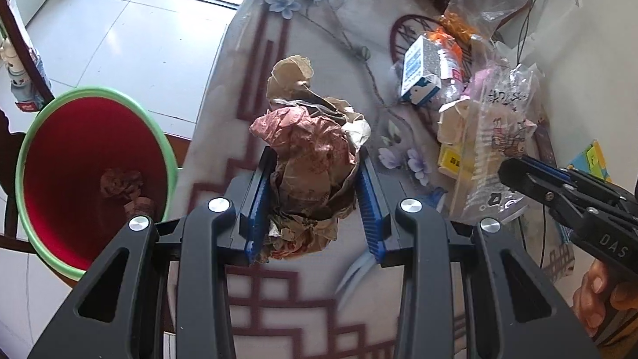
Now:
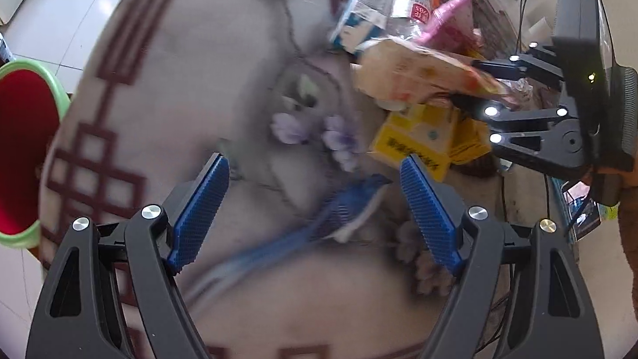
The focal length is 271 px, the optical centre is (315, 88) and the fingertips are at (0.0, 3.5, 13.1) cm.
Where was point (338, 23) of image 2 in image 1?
[404, 81]
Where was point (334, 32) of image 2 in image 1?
[402, 88]
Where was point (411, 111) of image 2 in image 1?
[457, 143]
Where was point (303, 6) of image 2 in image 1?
[377, 67]
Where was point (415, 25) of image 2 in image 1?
[455, 84]
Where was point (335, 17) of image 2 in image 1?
[399, 76]
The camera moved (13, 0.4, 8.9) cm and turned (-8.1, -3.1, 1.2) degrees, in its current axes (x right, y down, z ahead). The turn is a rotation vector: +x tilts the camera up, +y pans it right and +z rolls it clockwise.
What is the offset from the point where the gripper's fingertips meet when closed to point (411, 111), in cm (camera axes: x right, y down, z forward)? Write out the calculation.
Same point in image 1: (457, 143)
Lens distortion: too large to triangulate
Depth by eye ≈ 23.0 cm
Right of the camera ≈ 8.5 cm
Down from the camera ≈ 2.0 cm
From the fingertips = (right, down, depth) − fingertips = (8.5, 2.0, 23.0) − (0.0, 3.5, 13.1) = (8.5, -1.5, 9.9) cm
Between the fingers? no
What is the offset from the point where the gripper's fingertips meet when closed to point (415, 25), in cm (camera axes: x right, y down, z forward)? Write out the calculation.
Same point in image 1: (455, 84)
Lens distortion: too large to triangulate
Depth by eye ≈ 26.9 cm
Right of the camera ≈ 10.7 cm
Down from the camera ≈ -6.7 cm
From the fingertips = (right, down, depth) − fingertips = (10.7, -6.7, 26.9) − (0.0, 3.5, 13.1) = (10.7, -10.2, 13.8) cm
Between the fingers? no
